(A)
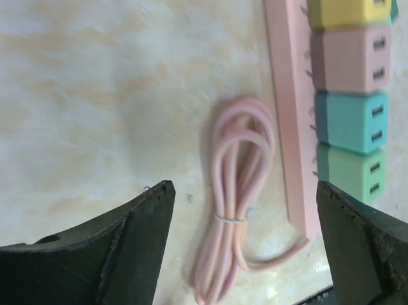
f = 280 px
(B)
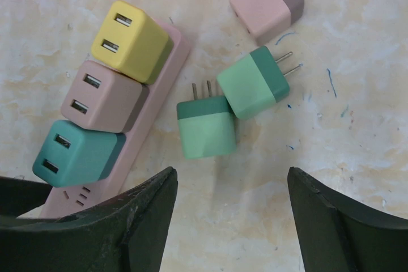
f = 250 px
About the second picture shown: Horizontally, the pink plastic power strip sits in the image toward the left.
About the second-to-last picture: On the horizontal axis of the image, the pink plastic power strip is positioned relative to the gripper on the right.
